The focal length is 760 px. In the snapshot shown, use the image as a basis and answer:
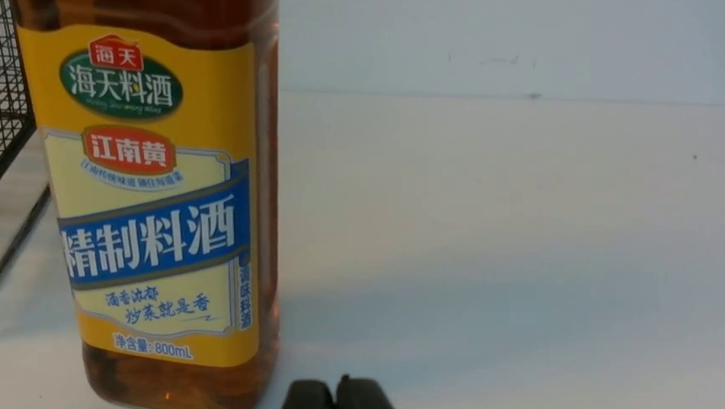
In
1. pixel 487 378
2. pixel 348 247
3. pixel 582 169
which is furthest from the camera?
pixel 582 169

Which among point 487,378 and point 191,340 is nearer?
point 191,340

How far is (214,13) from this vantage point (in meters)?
0.21

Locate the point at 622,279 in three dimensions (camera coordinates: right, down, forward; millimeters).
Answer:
(140, 41, 424)

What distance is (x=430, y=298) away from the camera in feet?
1.30

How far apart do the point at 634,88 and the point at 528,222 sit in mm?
200

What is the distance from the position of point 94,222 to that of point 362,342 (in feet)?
0.50

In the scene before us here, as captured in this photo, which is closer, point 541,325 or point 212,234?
point 212,234

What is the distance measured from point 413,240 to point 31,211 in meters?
0.22

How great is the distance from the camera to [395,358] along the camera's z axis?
358 mm

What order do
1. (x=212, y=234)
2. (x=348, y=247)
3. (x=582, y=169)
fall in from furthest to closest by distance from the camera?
(x=582, y=169)
(x=348, y=247)
(x=212, y=234)

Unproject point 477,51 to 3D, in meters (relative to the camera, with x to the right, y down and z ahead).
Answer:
(0.085, -0.114, 0.586)

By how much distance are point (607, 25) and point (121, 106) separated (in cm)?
43.4

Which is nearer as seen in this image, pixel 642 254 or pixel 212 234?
pixel 212 234

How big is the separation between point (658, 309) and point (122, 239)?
27.7 centimetres

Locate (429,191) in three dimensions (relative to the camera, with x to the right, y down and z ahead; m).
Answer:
(0.042, -0.008, 0.485)

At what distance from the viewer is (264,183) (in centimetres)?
26.4

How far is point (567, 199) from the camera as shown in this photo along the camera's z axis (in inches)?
19.24

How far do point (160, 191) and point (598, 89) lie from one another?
439 millimetres

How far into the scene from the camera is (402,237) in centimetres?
44.1

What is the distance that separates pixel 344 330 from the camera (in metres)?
0.37

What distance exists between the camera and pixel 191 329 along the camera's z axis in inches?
11.21

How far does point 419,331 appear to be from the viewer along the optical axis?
374 millimetres
